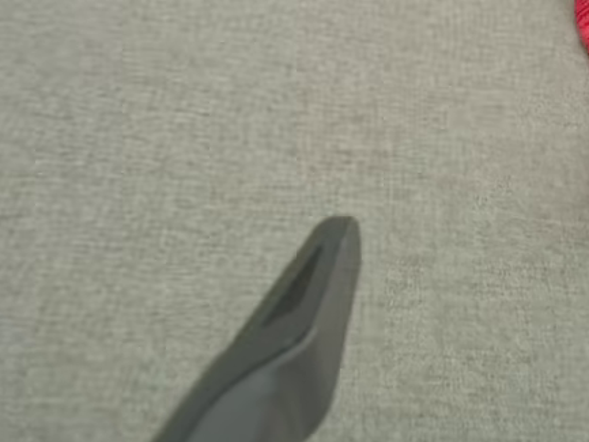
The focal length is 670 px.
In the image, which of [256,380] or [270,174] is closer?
[256,380]

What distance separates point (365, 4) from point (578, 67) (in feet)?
0.289

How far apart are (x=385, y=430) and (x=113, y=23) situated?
0.537ft

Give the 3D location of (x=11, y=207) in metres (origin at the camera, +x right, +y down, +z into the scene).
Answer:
(-0.069, -0.004, 0.190)

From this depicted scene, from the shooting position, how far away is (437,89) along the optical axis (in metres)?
0.228

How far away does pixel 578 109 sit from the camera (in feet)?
0.742

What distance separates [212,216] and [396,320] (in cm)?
5.7

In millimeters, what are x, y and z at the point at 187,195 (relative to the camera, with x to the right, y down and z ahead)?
(-28, -7, 194)

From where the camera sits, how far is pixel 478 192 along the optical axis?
0.651 ft

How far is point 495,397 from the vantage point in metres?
0.160

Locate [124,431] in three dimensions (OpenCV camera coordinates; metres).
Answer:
(-0.035, 0.045, 0.156)

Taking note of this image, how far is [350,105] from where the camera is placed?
0.719ft

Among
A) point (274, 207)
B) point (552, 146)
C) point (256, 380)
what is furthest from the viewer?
point (552, 146)

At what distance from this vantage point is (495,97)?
227 mm

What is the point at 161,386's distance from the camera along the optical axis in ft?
0.530

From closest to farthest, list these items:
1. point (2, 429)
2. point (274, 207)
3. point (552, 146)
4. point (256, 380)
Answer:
point (256, 380)
point (2, 429)
point (274, 207)
point (552, 146)

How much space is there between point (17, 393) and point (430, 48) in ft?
0.561

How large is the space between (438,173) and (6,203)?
11.6cm

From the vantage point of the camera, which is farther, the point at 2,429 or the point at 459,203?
the point at 459,203

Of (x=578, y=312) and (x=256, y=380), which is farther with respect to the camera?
(x=578, y=312)

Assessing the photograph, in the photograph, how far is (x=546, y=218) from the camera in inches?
7.58

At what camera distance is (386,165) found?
203 mm
